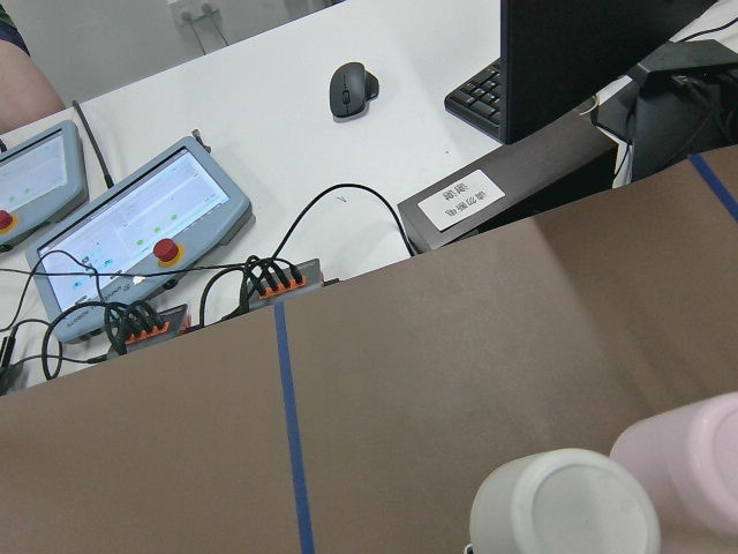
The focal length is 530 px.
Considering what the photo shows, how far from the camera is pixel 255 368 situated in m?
0.47

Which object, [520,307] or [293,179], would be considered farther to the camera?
[293,179]

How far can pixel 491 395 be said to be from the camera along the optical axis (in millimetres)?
407

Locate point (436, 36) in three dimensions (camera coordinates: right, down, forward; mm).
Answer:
(106, -382, 853)

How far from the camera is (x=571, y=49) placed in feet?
1.46

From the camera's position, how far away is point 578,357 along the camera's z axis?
40.6 centimetres

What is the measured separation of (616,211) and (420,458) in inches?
10.66

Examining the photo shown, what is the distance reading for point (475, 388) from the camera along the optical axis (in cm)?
41.3

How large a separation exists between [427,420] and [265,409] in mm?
138

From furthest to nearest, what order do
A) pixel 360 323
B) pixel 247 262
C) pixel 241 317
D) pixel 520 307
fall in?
pixel 247 262 > pixel 241 317 > pixel 360 323 > pixel 520 307

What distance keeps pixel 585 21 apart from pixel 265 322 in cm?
37.5

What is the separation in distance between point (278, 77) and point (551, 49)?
578 mm

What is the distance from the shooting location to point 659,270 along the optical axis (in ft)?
1.40

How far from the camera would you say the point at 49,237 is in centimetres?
77.4

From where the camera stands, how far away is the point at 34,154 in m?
0.92

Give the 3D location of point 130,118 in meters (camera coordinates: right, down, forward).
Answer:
(-0.428, -0.280, 0.952)

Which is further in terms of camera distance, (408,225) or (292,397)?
(408,225)

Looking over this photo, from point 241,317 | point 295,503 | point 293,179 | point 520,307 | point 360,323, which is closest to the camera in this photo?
point 295,503

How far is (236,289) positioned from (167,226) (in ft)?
0.48

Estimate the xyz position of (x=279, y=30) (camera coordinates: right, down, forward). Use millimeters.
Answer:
(-167, -451, 983)

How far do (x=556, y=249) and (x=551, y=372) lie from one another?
4.46 inches

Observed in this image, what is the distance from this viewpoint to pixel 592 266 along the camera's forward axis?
1.456 ft

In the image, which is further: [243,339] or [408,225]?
[408,225]
